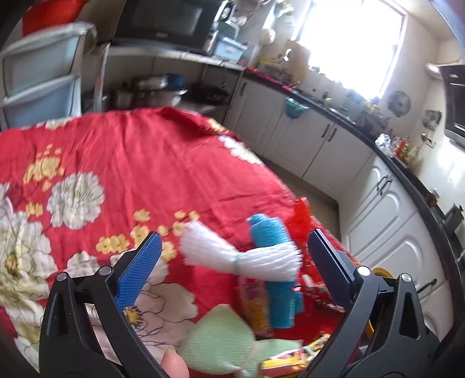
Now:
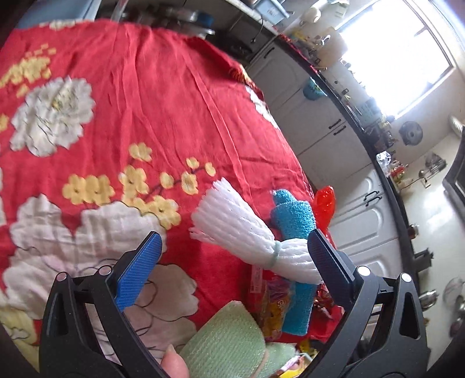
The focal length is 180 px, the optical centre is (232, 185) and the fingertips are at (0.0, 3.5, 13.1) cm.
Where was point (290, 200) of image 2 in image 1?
[261, 220]
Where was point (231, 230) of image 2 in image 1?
[200, 251]
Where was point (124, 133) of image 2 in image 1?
[128, 205]
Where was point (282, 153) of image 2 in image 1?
[259, 184]
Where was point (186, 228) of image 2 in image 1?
[182, 258]
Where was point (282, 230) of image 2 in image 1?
[255, 245]
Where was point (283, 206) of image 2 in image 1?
[253, 227]
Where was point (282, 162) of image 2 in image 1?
[260, 191]
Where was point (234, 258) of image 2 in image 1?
[222, 274]
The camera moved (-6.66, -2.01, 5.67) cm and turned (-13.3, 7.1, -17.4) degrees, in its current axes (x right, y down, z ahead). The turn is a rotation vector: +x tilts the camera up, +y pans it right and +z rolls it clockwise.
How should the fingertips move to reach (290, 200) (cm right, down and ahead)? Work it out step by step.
In image 1: (261, 220)
Lens distortion: small
With the camera's turn undone = (261, 220) rotated by (13.3, -7.1, 17.4) degrees = (233, 182)
Disparity in x = 233 - 290 = -57 px
Pixels from centre = 233 - 232 = 1 px
Depth = (focal length · move right - pixels from centre · move ahead) / disparity = (180 · (-6.66) - 1 · 5.67) / (-57) = (-1198.8 - 5.67) / (-57) = -1204.47 / (-57) = 21.1 cm
Right of the camera ≈ 7.2 cm
Down from the camera ≈ 1.9 cm
Offset = (right, down, depth) - fingertips = (7.2, 1.9, 21.1) - (0.0, 3.5, 13.1) = (7.2, -1.6, 8.0) cm
Would closing now pinch that exact spot? no
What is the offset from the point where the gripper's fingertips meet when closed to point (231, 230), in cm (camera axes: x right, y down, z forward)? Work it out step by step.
In image 1: (200, 251)
Lens distortion: too large to triangulate
Depth by eye ≈ 12.4 cm
Right of the camera = (x - centre x) · depth / focal length = (231 - 232) · 12.4 / 180 = -0.1 cm
Down from the camera = (y - centre y) · depth / focal length = (230 - 185) · 12.4 / 180 = 3.1 cm
Offset = (right, down, depth) - fingertips = (-0.1, 3.1, 12.4) - (0.0, 3.5, 13.1) = (-0.1, -0.4, -0.7) cm
Would closing now pinch that exact spot? yes
